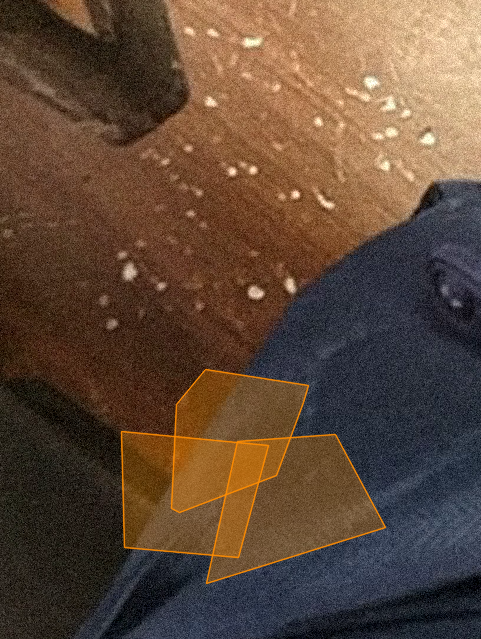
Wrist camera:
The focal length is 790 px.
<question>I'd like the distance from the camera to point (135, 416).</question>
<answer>Close to 22.5cm.</answer>
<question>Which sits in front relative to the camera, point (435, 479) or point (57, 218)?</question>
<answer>Point (435, 479) is the nearer one.</answer>
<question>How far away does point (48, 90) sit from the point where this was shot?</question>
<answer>Roughly 10.7cm.</answer>
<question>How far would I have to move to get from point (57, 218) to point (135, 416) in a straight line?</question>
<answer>Straight line: 6.7cm.</answer>
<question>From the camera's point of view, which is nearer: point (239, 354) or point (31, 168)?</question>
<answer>That would be point (239, 354).</answer>
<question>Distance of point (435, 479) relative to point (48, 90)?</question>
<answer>Roughly 7.3cm in a straight line.</answer>
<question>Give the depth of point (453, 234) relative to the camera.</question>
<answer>About 12.9cm from the camera.</answer>
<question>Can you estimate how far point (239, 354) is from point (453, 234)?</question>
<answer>I get 9.5cm.</answer>
